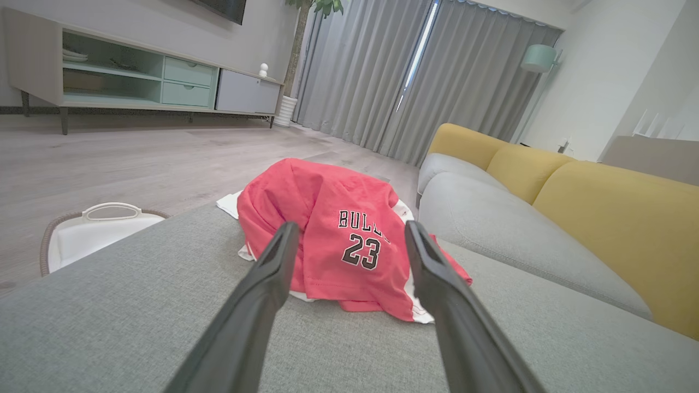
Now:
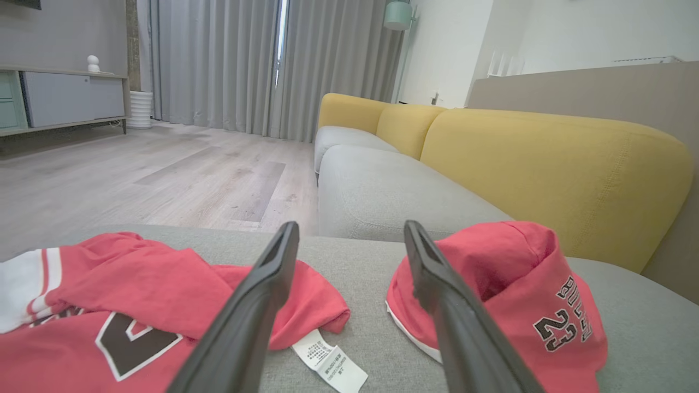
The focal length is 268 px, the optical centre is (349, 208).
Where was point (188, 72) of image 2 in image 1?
[327, 87]
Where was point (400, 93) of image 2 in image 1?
[523, 135]
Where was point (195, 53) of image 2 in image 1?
[337, 72]
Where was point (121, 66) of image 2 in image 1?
[281, 74]
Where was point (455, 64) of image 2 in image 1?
[595, 115]
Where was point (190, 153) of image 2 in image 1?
[315, 153]
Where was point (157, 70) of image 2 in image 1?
[304, 82]
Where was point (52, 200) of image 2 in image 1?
[221, 164]
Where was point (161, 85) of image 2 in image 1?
[304, 94]
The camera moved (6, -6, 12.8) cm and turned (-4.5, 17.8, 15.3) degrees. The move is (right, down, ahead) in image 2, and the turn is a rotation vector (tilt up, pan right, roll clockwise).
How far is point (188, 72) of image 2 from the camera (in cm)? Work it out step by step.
In image 1: (327, 87)
Lens distortion: small
With the camera's turn undone = (327, 87) rotated by (4.5, -17.8, -15.3) degrees = (196, 71)
Disparity in x = 196 - 188 = 8 px, too small to triangulate
Estimated depth ≈ 310.0 cm
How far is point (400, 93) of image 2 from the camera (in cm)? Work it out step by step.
In image 1: (523, 135)
Lens distortion: small
With the camera's turn undone = (523, 135) rotated by (4.5, -17.8, -15.3) degrees = (401, 93)
Disparity in x = 401 - 400 = 1 px, too small to triangulate
Estimated depth ≈ 314.8 cm
